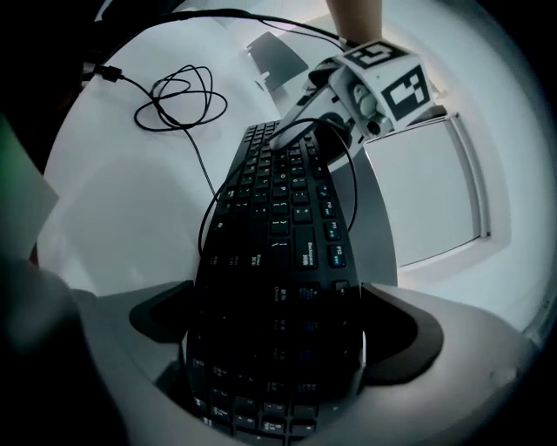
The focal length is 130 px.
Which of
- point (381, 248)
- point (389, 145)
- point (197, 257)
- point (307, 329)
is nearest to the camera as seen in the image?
point (307, 329)

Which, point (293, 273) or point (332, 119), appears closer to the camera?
point (293, 273)

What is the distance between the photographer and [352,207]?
415 millimetres

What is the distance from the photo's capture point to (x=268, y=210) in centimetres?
12.6

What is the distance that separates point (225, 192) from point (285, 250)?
0.09m

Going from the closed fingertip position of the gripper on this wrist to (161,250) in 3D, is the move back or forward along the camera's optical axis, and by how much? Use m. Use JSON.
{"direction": "back", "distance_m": 0.024}

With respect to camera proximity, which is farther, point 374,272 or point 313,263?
point 374,272

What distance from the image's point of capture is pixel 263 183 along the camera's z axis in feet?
0.46

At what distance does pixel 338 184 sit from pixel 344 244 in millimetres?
390

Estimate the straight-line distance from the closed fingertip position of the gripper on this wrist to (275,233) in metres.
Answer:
0.04

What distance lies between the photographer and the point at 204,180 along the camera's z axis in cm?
13.4

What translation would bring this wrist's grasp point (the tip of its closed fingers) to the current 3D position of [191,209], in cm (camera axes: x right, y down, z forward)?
(-7.8, -6.4, 0.7)

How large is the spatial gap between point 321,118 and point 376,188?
370 mm

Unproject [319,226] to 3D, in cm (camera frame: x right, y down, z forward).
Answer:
(3.6, 0.5, 11.3)

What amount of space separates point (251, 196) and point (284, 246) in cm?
6.4

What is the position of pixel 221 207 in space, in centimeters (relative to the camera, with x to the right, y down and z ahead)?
(-6.2, -1.4, 13.5)

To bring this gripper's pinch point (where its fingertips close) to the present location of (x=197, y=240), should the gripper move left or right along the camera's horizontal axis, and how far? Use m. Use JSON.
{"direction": "left", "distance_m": 0.069}

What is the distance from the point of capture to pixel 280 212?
122 mm

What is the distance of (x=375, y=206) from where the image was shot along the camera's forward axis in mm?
375

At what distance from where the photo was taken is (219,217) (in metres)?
0.13

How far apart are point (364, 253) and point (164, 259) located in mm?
515

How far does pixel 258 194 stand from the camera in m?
0.14

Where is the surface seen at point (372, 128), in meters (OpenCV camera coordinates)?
(0.103, -0.102, 0.109)

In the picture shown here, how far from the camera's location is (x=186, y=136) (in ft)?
0.40

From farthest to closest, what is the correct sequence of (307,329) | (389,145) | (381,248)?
1. (389,145)
2. (381,248)
3. (307,329)

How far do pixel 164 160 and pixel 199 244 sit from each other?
0.294ft

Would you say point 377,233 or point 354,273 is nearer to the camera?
point 354,273
